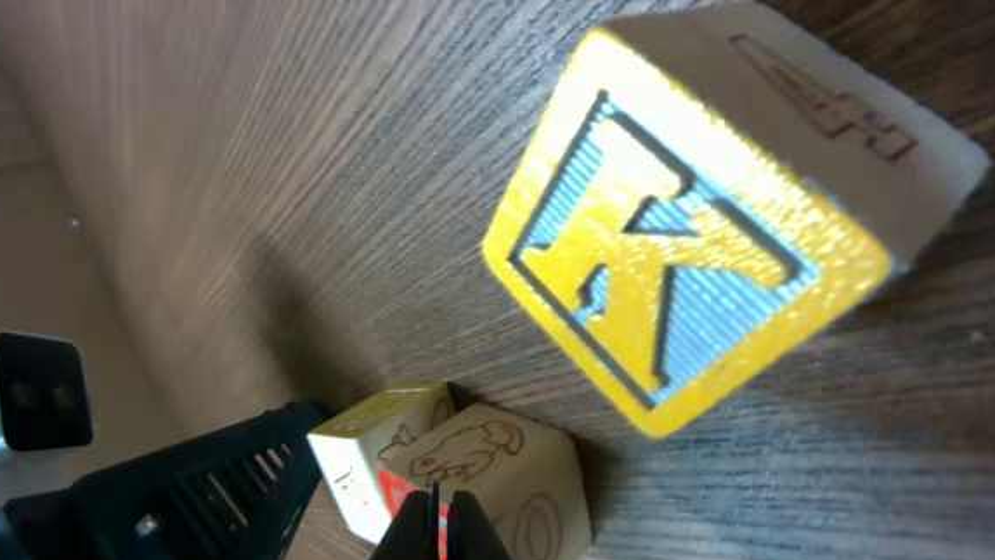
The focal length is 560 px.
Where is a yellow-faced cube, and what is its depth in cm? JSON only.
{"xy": [737, 181], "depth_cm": 4.2}
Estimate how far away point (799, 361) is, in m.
0.07
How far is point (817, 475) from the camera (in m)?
0.08
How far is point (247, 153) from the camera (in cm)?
18.5
